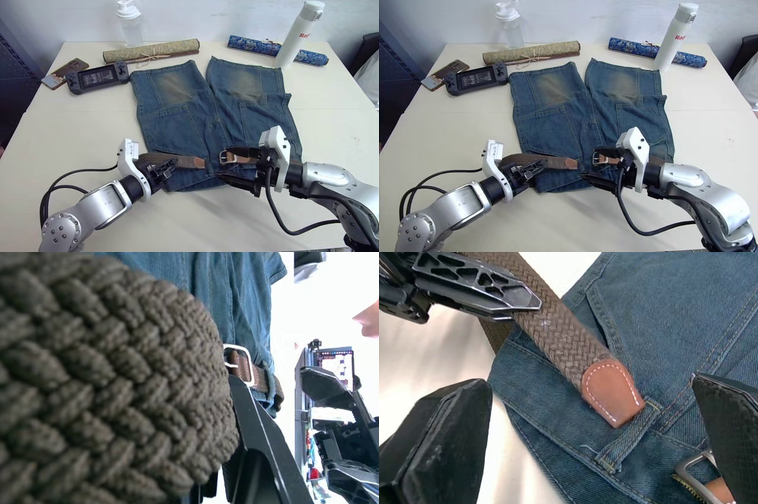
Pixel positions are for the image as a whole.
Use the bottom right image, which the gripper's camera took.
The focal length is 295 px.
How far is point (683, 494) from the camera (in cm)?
14.8
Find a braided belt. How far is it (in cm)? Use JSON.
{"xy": [553, 327], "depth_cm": 18.8}
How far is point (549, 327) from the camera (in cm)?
18.7
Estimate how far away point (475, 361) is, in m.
0.274
